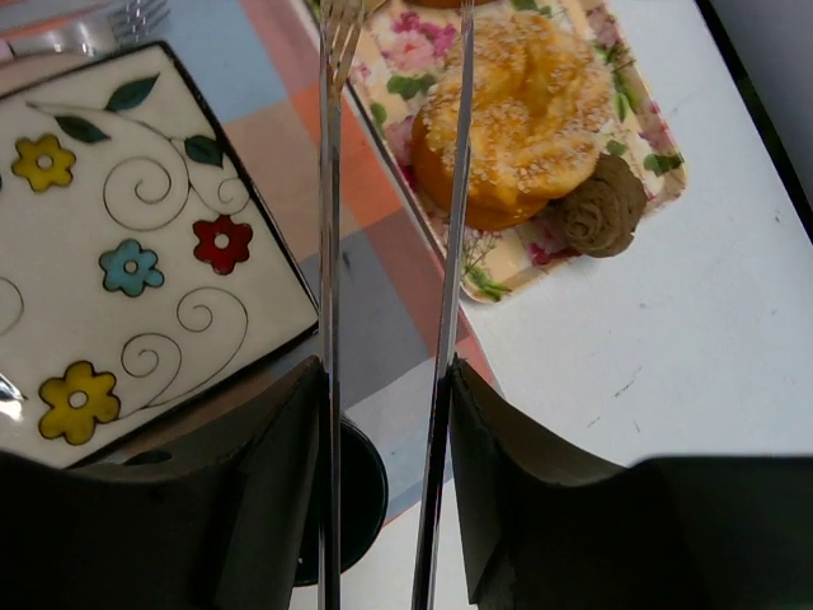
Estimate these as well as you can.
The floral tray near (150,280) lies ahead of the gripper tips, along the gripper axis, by 131 mm.
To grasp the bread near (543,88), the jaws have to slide right.
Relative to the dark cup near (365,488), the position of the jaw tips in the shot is higher.
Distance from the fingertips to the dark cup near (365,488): 143 mm.
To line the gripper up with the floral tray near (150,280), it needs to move 157 mm left.
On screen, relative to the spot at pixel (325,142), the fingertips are lower.
